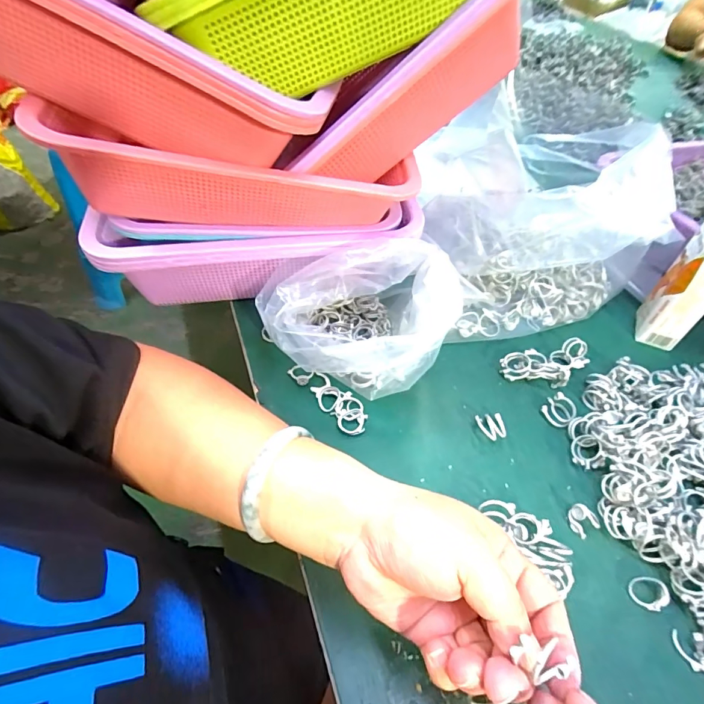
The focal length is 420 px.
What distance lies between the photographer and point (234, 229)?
0.370m

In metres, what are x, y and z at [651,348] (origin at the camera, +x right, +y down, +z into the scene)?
(0.309, -0.003, 0.437)

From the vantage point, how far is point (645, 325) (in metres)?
0.430

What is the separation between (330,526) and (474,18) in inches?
13.44

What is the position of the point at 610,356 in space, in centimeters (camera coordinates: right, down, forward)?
(25.8, 0.5, 42.3)

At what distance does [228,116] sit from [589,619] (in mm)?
407

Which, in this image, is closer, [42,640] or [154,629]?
[42,640]

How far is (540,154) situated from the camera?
546mm

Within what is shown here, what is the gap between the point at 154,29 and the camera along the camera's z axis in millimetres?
241

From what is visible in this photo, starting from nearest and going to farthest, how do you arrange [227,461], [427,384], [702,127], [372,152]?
[227,461], [372,152], [427,384], [702,127]

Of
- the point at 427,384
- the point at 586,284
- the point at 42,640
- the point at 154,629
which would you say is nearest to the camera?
the point at 42,640

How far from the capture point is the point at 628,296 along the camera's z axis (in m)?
0.474

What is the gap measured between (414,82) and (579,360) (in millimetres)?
288

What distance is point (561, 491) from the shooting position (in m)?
0.331

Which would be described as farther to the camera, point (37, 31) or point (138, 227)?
point (138, 227)

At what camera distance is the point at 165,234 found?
1.195 ft

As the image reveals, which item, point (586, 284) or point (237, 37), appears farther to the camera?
point (586, 284)

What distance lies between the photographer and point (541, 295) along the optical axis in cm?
44.5

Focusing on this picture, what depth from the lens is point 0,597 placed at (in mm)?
140

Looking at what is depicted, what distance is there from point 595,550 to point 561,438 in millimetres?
89

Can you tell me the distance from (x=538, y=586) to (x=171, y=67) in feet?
1.161

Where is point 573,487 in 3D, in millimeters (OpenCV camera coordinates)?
(174, 106, 333)

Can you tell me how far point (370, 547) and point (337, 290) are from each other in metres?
0.223
